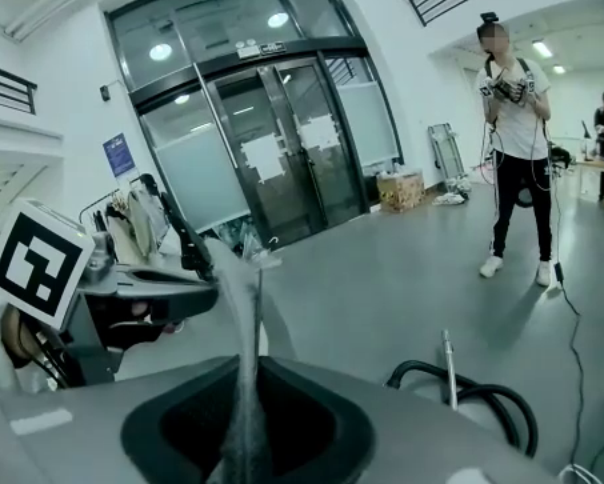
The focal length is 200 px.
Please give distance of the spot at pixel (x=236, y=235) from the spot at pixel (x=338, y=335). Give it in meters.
2.14m

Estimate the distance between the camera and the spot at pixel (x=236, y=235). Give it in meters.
2.87m

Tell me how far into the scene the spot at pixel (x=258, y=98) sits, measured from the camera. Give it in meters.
2.38m

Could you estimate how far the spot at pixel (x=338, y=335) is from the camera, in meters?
1.25m

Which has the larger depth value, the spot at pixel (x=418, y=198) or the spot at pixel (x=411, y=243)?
the spot at pixel (x=418, y=198)

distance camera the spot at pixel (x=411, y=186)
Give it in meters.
2.92m

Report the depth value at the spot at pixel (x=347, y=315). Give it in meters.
1.39m

